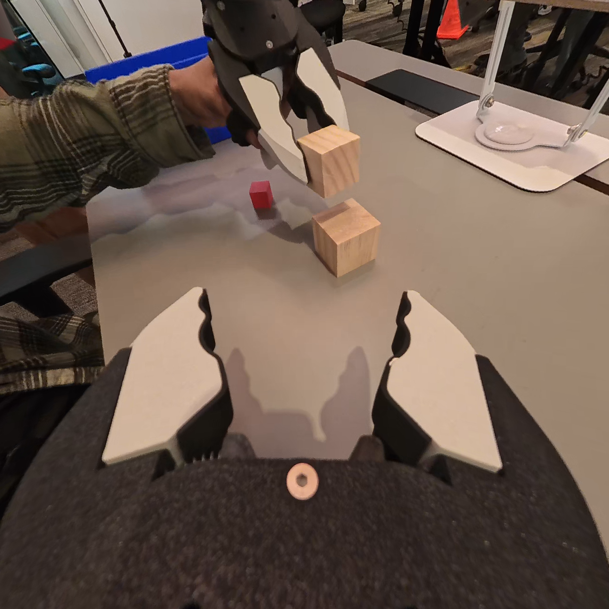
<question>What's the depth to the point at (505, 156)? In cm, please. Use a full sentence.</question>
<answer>The estimated depth of the point at (505, 156) from the camera is 35.6 centimeters.</answer>
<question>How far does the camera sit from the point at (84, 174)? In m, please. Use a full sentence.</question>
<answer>The camera is separated from the point at (84, 174) by 0.295 meters.</answer>
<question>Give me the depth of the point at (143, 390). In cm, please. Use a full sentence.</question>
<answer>Along the camera's viewing axis, the point at (143, 390) is 7.0 centimeters out.</answer>
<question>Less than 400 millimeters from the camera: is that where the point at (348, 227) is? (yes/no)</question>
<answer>Yes.</answer>
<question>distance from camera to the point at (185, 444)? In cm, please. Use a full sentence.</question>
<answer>The point at (185, 444) is at a depth of 6.2 centimeters.</answer>
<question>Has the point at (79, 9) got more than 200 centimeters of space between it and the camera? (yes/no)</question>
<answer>Yes.</answer>
